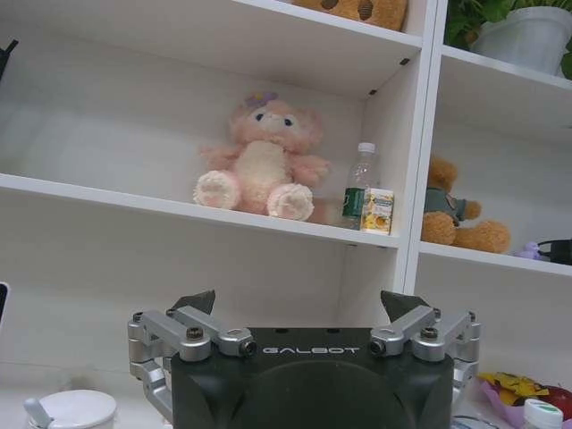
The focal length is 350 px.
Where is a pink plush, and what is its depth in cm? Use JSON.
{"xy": [263, 176], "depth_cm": 63.1}
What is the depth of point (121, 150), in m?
0.732
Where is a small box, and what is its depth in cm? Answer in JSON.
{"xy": [376, 212], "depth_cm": 59.9}
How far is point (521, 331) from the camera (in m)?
0.875
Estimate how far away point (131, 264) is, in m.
0.723
